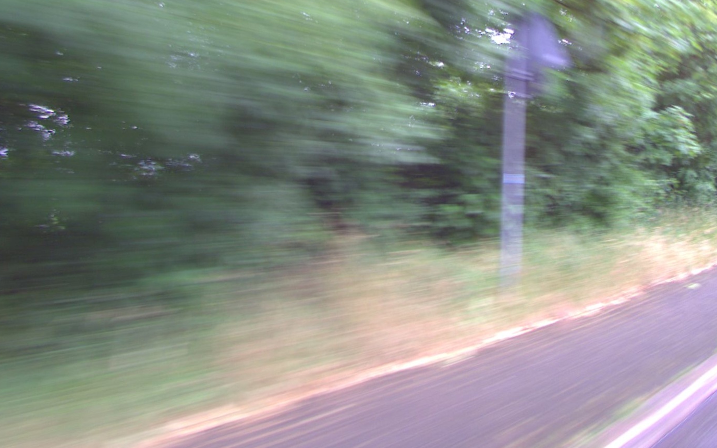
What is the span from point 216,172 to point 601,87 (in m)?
5.49

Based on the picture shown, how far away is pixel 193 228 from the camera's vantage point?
485 cm

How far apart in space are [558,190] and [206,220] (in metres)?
7.32

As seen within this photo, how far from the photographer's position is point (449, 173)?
7646 mm

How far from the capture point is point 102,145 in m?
3.32

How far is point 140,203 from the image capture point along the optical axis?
370cm

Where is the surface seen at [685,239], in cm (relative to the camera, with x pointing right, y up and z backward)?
(549, -25, -860)

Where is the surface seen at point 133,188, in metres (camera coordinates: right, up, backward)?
(-1.61, 0.25, -3.75)

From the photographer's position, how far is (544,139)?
10.1m

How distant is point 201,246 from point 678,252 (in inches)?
279

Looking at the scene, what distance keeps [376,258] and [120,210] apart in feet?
10.7

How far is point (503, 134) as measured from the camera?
7.57m

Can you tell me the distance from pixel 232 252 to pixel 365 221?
196cm

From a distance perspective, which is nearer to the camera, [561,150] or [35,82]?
[35,82]

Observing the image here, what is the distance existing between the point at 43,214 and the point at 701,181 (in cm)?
1593

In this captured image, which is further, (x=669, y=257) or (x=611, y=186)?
(x=611, y=186)

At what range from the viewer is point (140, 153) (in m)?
3.25

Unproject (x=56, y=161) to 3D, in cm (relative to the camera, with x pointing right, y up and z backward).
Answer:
(-184, 37, -318)

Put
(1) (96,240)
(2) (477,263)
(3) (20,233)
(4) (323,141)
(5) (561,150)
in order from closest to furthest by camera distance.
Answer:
(1) (96,240) → (4) (323,141) → (3) (20,233) → (2) (477,263) → (5) (561,150)

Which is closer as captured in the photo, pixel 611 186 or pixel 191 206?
pixel 191 206

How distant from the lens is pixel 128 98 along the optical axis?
2.45 metres

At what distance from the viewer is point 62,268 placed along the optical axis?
156 inches

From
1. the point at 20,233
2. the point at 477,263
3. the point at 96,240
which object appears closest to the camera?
the point at 96,240
